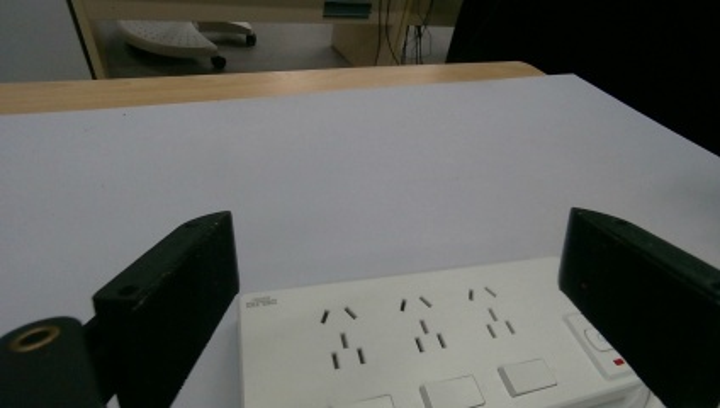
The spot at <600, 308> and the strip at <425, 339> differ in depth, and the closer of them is the spot at <600, 308>.
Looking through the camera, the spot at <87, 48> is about 121.8 centimeters away.
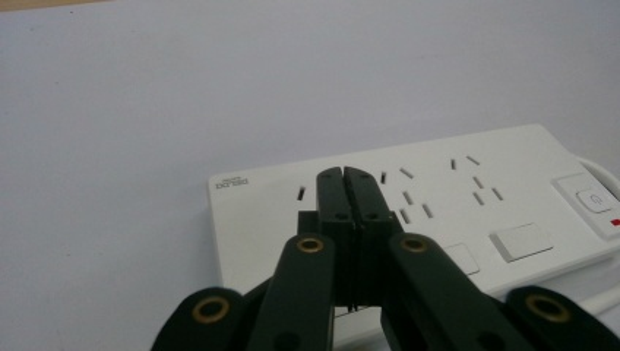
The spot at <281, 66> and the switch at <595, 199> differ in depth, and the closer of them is the switch at <595, 199>.
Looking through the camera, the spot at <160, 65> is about 23.8 centimeters away.
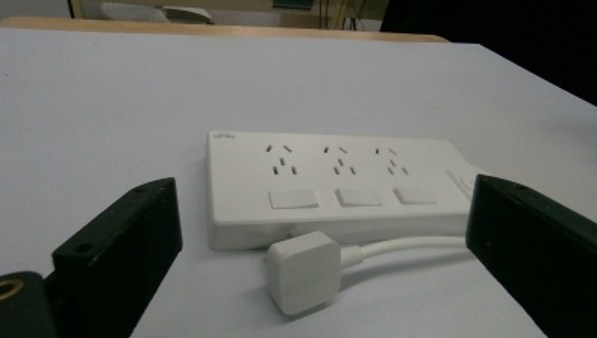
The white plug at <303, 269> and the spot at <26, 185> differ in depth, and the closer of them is the white plug at <303, 269>.
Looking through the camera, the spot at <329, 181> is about 22.2 centimeters away.
